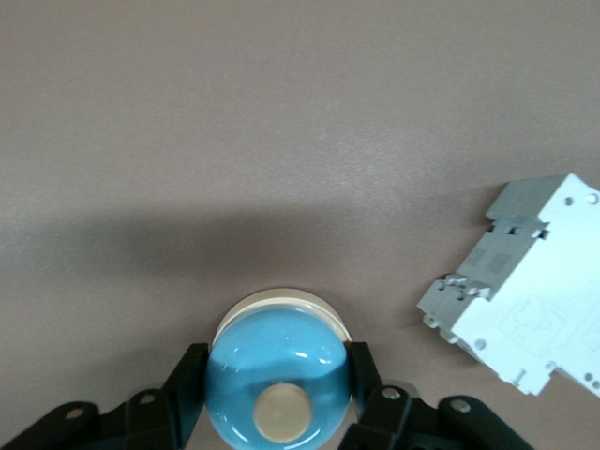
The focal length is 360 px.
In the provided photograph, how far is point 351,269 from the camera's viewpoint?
0.530 ft

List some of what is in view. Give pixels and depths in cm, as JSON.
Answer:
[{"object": "blue bell", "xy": [279, 379], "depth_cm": 12.8}, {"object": "grey breaker block", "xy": [521, 301], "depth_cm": 13.1}]

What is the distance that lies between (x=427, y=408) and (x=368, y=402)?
20mm

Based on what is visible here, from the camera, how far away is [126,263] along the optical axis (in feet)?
0.512

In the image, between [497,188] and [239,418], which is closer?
[239,418]

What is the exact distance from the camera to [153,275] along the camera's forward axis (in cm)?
15.7

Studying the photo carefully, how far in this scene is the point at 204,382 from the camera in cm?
13.9

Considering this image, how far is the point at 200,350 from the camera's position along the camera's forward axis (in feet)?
0.482

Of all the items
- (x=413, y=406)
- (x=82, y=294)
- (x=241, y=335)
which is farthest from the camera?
(x=82, y=294)

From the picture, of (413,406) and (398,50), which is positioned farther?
(398,50)

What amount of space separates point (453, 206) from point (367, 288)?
0.053 metres

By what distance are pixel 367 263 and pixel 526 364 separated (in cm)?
7.0

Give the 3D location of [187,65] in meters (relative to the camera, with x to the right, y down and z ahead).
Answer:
(-0.049, -0.069, 0.153)

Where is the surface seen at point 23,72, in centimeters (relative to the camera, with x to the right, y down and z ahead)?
(-11.6, -6.4, 15.0)

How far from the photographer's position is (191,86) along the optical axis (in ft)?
0.505

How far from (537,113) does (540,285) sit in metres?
0.081

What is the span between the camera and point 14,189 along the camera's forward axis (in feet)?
0.498

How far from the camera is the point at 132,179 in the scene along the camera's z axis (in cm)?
15.4
